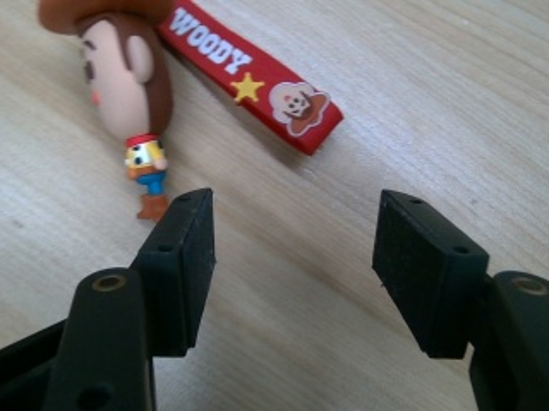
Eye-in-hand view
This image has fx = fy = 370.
distance from the red cowboy-figure keychain seen at (246, 72) to the surface at (261, 65) is roughly 0.2 inches
distance from the surface at (376, 86) to the surface at (546, 194) is roughly 2.8 inches
distance from the surface at (404, 29) to the surface at (404, 394) is roughly 5.0 inches
distance from the surface at (196, 35) to the surface at (12, 250) is roughly 3.7 inches
The surface at (404, 29) is at a depth of 5.3 inches.
